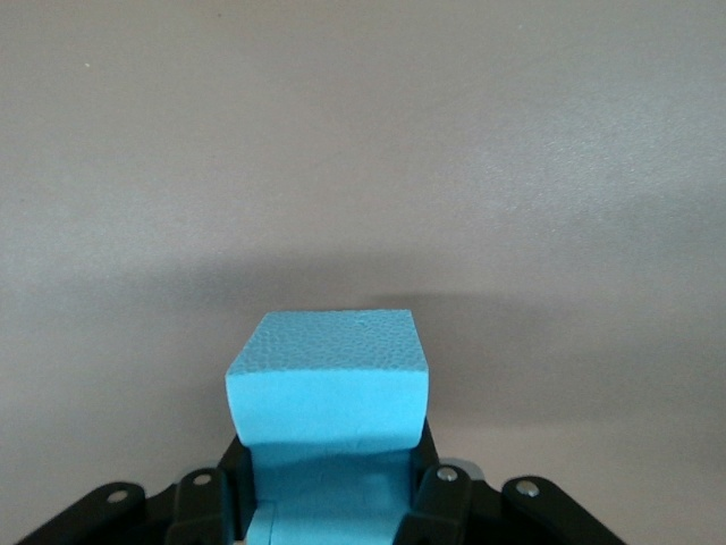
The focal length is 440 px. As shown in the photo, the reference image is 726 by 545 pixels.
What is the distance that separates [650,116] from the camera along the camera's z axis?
209 mm

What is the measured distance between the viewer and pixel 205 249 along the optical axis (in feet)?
0.787

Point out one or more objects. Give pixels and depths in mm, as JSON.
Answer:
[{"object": "sky-blue block", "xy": [330, 375], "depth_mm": 120}]

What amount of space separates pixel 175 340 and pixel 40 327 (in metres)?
0.084

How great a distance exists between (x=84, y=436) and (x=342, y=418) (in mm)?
218

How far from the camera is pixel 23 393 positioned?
261 mm

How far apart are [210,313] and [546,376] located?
0.183 m

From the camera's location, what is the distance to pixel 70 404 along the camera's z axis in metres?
0.258

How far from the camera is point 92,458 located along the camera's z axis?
0.260 meters

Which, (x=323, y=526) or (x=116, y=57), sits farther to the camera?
(x=116, y=57)

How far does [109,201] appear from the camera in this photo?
244 millimetres

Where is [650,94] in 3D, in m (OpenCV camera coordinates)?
(0.136, -0.086, 0.208)

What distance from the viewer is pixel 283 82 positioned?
0.227m

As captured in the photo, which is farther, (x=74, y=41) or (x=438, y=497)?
(x=74, y=41)

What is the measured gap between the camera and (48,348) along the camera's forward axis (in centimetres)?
25.6

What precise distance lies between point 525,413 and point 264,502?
150 millimetres

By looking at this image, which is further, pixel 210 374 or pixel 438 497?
pixel 210 374

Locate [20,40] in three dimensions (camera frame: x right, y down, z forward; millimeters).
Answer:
(-190, -129, 241)
